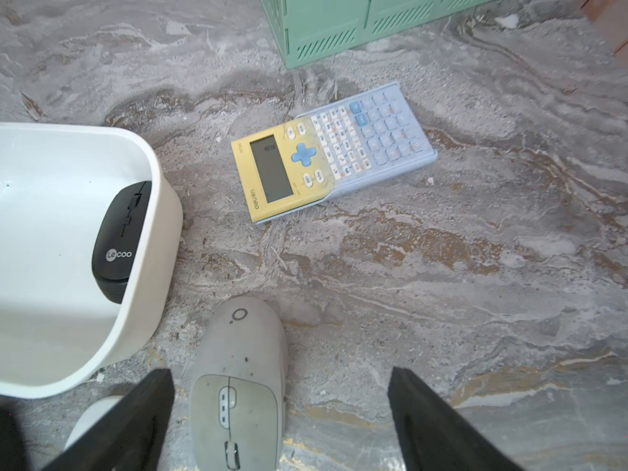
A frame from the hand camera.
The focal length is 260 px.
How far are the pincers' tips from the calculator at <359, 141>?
About 195 millimetres.

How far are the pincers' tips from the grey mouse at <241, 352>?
About 84 millimetres.

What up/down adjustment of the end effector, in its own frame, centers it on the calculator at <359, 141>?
Up by 51 millimetres.

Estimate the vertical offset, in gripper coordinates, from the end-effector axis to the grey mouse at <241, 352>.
Down by 54 millimetres.

